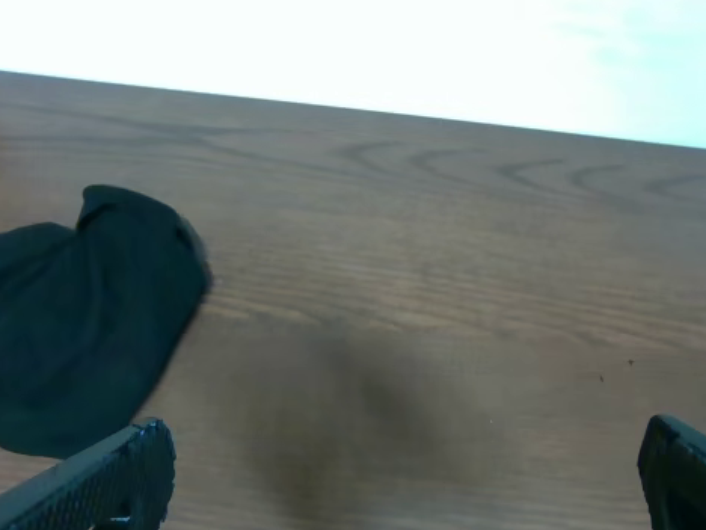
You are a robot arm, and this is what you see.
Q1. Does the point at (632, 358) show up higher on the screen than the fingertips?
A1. yes

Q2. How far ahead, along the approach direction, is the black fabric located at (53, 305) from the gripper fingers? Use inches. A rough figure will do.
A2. 10 inches

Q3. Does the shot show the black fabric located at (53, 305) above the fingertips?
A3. yes

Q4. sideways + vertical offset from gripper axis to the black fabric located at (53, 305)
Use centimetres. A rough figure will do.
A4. 26 centimetres left and 12 centimetres down

